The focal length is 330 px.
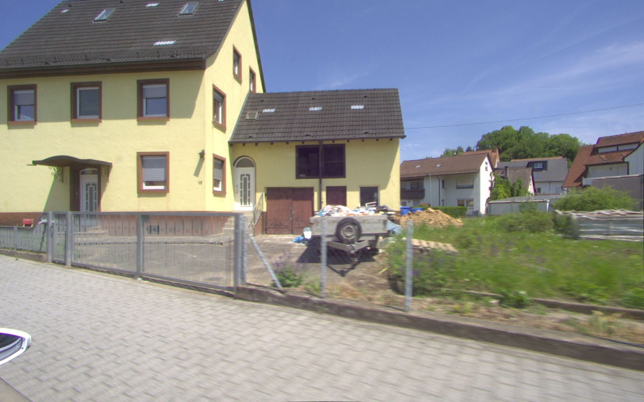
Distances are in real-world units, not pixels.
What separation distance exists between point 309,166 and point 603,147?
52.7 metres

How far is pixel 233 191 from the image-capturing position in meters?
15.8

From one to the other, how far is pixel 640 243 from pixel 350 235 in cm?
667

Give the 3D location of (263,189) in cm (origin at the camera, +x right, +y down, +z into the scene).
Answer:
(-281, -82, 1573)

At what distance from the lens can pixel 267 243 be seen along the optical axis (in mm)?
12234

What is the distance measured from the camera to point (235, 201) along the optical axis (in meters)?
16.0

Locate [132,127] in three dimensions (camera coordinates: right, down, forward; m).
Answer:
(-7.72, -3.12, 13.41)

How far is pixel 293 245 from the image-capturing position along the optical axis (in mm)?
11692

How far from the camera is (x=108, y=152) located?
13.5 meters

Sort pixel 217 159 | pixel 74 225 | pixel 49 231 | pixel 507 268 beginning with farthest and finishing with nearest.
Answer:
1. pixel 217 159
2. pixel 49 231
3. pixel 74 225
4. pixel 507 268

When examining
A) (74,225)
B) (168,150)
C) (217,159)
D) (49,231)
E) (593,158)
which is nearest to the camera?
(74,225)

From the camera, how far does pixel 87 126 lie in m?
13.6

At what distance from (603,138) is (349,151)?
55770mm

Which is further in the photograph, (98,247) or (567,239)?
(567,239)

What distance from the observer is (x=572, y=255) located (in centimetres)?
697

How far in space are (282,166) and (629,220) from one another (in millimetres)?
12258

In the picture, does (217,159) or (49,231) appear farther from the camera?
(217,159)

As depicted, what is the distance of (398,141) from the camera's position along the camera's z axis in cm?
1498

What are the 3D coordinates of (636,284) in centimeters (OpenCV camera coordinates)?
(397, 94, 416)

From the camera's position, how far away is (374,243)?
908 centimetres

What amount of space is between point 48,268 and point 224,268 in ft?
13.2

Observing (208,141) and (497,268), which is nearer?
(497,268)

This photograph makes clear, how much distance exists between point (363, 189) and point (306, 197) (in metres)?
2.70
